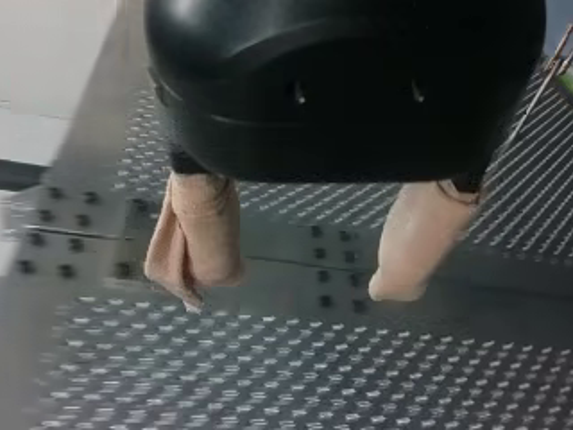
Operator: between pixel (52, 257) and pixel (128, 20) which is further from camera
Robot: pixel (128, 20)
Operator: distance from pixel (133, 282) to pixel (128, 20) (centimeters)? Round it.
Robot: 49
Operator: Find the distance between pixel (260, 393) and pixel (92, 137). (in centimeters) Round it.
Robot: 32
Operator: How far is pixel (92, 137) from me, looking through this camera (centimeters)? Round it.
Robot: 56
